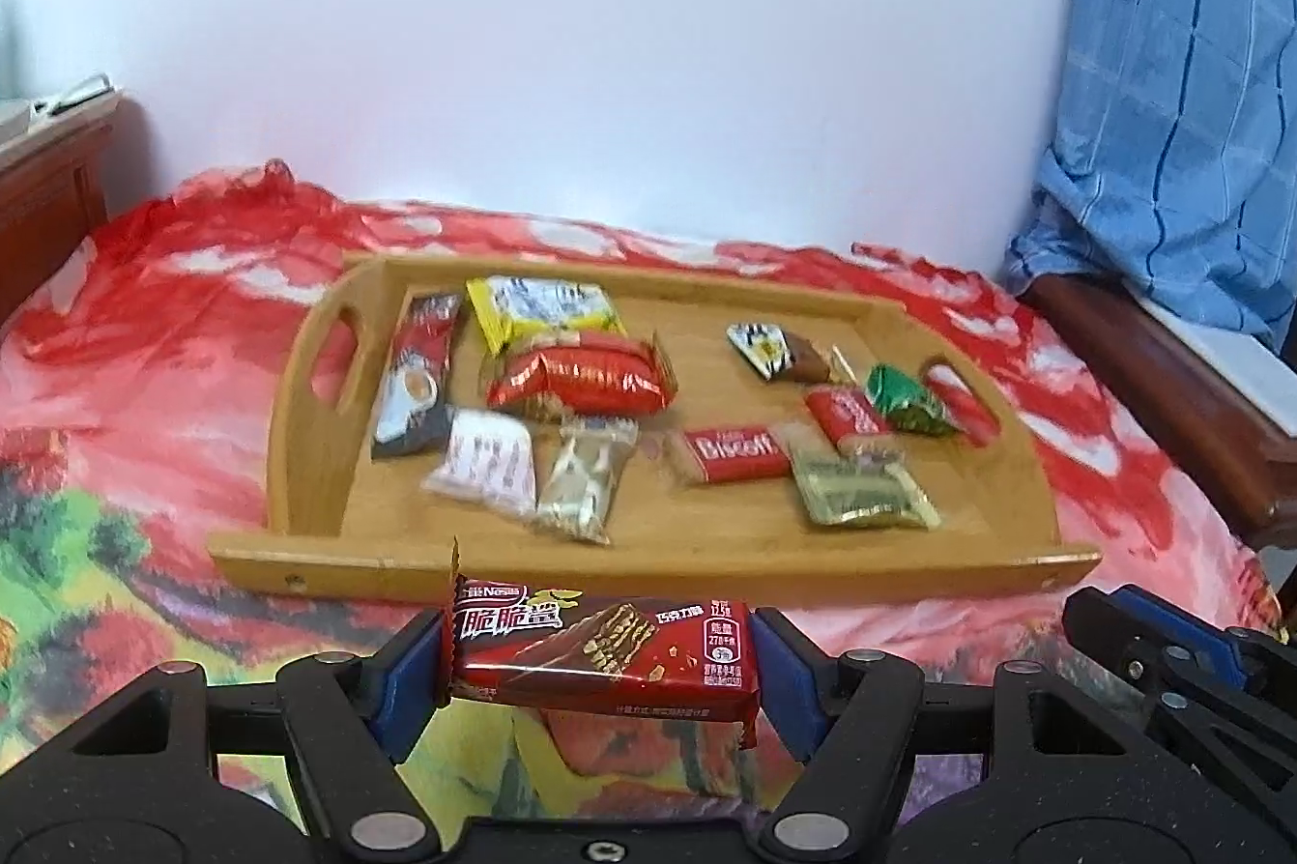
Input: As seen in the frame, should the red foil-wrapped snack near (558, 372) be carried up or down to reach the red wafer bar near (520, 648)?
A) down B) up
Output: A)
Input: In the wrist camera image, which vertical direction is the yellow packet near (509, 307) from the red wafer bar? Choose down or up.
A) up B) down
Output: A)
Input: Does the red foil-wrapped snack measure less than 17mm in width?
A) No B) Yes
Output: A)
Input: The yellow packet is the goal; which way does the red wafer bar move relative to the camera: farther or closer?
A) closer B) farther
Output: B)
